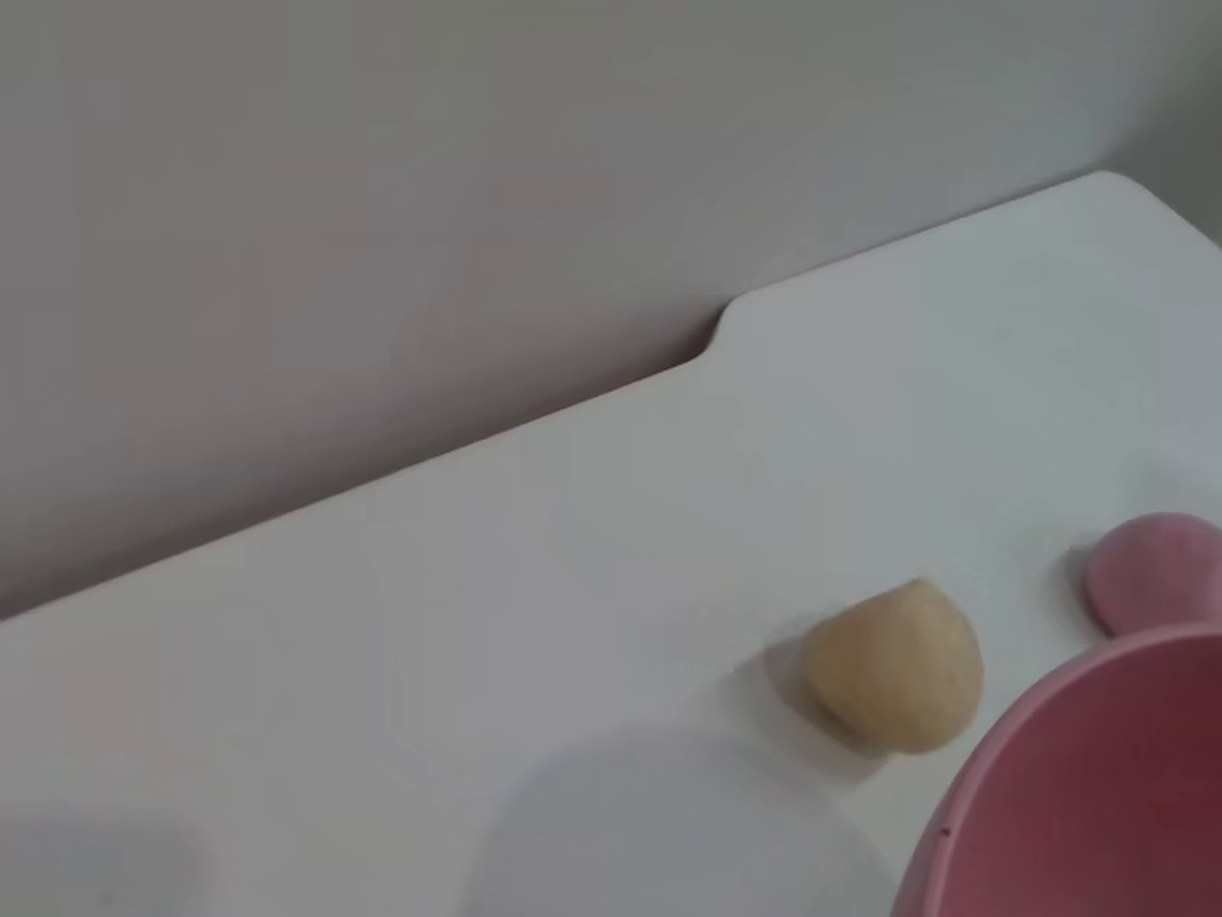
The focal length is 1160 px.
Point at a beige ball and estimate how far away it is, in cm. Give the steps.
Location: (894, 665)
Edges: (829, 714), (975, 631)
Size in pixels = √((975 − 829)² + (714 − 631)²) = 168 px
Real size ≈ 5.5 cm
Depth = focal length × real size / size in pixels = 1160 × 5.5 / 168 = 38.0 cm
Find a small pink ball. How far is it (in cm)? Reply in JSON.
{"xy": [1154, 568], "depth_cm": 45.6}
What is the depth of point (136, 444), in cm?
34.9
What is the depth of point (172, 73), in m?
0.266
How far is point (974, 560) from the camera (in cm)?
47.8
